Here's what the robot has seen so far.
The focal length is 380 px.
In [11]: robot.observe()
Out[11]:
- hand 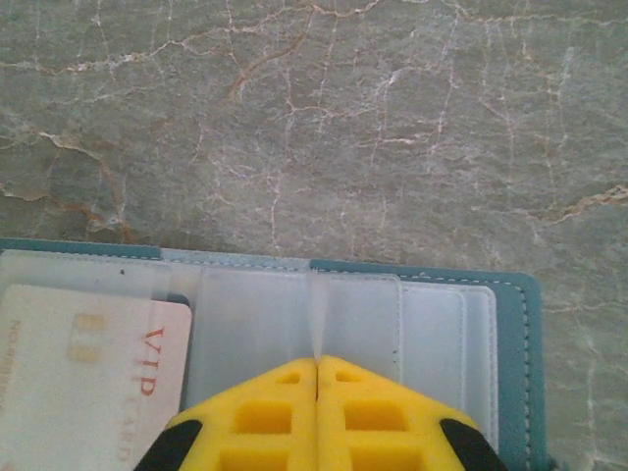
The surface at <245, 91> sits 11.6 cm from the camera.
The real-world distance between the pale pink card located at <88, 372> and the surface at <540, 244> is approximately 12.0 cm.
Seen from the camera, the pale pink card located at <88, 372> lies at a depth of 9.6 cm.
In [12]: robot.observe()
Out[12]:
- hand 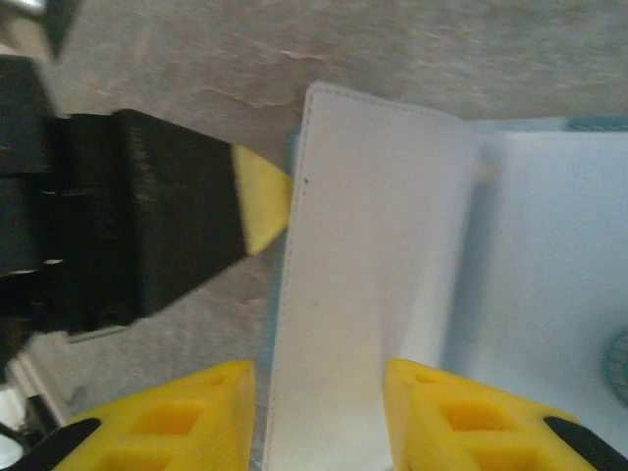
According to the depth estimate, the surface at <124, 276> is 10.6 cm from the camera.
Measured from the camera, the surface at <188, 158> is 11.1 cm away.
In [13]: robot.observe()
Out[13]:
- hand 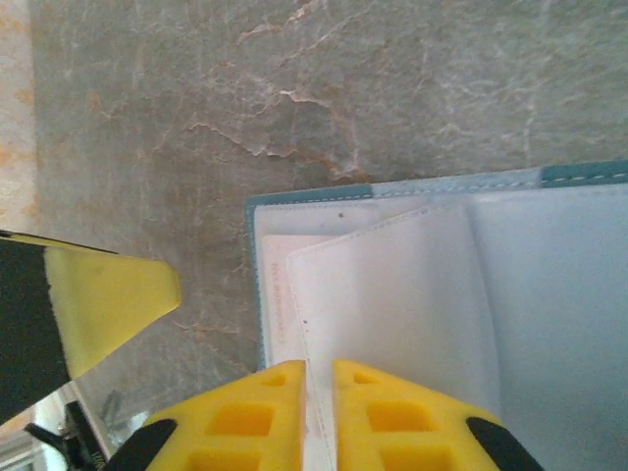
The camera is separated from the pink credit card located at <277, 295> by 13.7 cm.
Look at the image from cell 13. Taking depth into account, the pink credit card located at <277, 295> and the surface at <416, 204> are 6.2 cm apart.
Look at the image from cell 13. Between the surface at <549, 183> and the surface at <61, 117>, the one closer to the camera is the surface at <549, 183>.
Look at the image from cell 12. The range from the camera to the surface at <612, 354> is 9.7 cm.
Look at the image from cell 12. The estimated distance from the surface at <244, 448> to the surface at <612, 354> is 9.4 cm.
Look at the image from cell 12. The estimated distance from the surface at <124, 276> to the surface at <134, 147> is 3.5 cm.
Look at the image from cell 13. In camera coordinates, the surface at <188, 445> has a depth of 5.8 cm.
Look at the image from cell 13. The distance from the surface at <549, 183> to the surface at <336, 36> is 7.3 cm.
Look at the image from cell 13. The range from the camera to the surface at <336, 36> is 11.3 cm.
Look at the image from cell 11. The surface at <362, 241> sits 10.5 cm from the camera.
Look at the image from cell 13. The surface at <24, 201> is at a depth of 48.0 cm.
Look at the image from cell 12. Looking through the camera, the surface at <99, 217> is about 10.1 cm away.
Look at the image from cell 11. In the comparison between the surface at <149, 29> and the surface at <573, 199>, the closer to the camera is the surface at <573, 199>.
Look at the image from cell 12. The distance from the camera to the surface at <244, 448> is 8.3 cm.
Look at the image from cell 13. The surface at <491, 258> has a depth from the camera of 8.9 cm.
